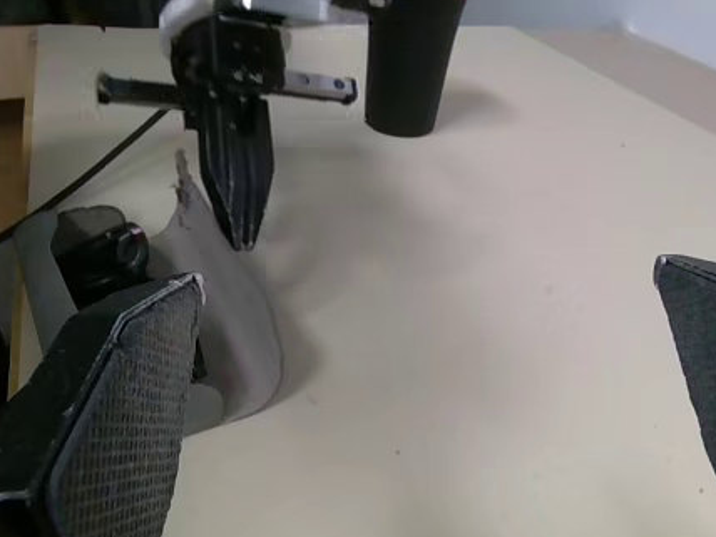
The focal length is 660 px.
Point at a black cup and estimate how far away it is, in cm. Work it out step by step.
Pixel: (412, 32)
Edges: (371, 44), (447, 63)
Size in pixels = sqrt((447 - 371)^2 + (63 - 44)^2) = 78 px
Real size: about 6.1 cm
Distance from the camera = focal length * real size / size in pixels = 660 * 6.1 / 78 = 51.6 cm
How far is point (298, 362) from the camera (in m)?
0.303
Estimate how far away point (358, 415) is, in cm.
27.8
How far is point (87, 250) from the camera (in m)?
0.306
